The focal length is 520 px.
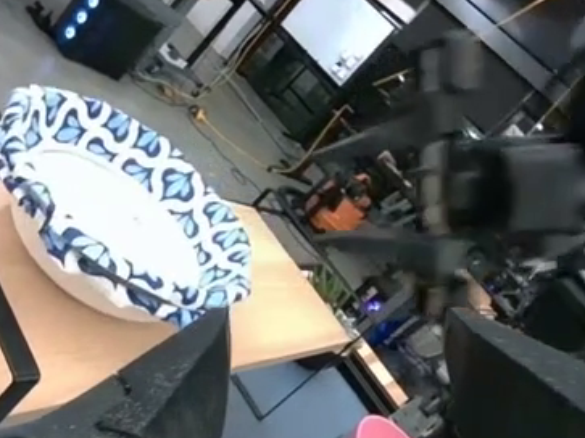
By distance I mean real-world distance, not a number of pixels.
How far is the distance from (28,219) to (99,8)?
148.07 inches

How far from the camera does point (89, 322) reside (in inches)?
11.08

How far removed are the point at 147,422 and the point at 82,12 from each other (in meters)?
4.01

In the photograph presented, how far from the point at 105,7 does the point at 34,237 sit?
3.76 meters

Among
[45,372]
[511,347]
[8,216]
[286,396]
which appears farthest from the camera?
[286,396]

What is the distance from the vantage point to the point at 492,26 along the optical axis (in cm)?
487.7

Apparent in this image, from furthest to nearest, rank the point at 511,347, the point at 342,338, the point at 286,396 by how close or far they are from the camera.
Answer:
the point at 286,396, the point at 342,338, the point at 511,347

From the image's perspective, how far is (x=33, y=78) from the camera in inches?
121.83

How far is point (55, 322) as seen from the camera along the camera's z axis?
0.26m

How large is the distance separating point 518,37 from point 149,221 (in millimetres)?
5261

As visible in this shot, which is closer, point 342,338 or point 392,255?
point 392,255

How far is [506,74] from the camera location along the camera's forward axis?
492.2 cm

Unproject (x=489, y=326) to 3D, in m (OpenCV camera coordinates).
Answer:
(0.036, 0.019, 0.093)

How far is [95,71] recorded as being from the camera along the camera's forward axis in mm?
3860

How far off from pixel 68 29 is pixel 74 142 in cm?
375.9

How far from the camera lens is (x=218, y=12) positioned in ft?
17.04

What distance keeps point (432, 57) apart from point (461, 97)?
0.03 meters

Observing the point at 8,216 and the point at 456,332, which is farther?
the point at 8,216

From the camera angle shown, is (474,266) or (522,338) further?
(474,266)

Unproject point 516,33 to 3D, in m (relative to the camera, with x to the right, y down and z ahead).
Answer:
(2.055, -1.702, 4.842)

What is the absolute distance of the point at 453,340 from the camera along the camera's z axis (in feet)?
0.33

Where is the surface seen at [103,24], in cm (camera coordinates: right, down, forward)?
(-129.9, -133.4, 363.9)

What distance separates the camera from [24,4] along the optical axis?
3750 millimetres
